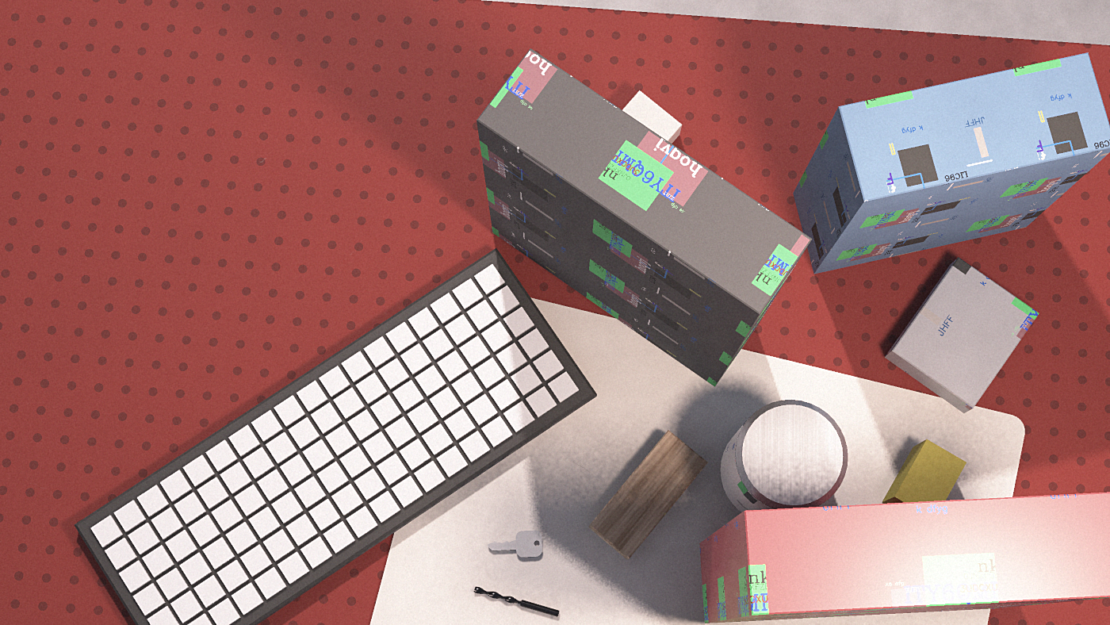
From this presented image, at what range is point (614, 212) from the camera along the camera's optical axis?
98.2cm

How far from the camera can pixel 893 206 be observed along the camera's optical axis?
1087mm

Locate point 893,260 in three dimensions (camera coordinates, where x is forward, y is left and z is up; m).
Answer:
(1.260, -0.249, 0.038)

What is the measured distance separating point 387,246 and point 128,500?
0.26 m

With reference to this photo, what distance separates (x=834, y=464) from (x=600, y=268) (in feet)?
0.66

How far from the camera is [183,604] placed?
119.3 cm

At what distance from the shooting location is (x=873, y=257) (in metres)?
1.25

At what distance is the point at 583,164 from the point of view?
38.88 inches

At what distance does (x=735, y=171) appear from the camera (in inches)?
50.12

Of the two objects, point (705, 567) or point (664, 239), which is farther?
point (705, 567)

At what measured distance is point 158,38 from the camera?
1.29 meters

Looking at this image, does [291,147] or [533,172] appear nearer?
[533,172]

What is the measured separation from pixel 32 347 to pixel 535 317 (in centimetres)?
36.7

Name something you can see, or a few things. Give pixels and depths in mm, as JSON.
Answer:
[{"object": "keyboard", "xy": [339, 456], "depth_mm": 1216}, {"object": "can", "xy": [784, 458], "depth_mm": 1120}]

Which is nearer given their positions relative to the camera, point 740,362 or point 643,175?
point 643,175

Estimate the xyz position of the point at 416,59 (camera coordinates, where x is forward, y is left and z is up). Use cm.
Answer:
(129.0, 10.4, 19.1)

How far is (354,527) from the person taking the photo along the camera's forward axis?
120.3 centimetres

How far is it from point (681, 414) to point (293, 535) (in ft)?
0.95
